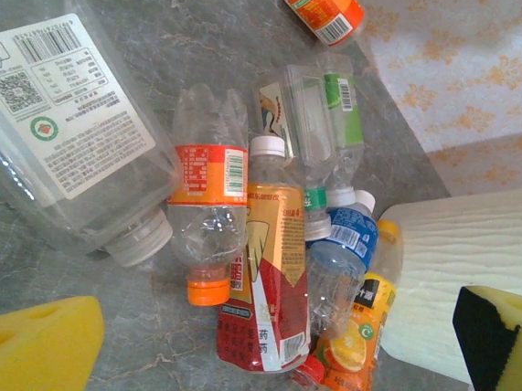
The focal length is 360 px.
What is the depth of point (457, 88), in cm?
53.0
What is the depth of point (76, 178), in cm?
18.7
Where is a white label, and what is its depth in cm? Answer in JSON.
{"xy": [50, 80], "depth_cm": 18.4}
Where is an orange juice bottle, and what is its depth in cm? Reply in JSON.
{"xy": [348, 356], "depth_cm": 33.8}
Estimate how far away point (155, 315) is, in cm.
26.2
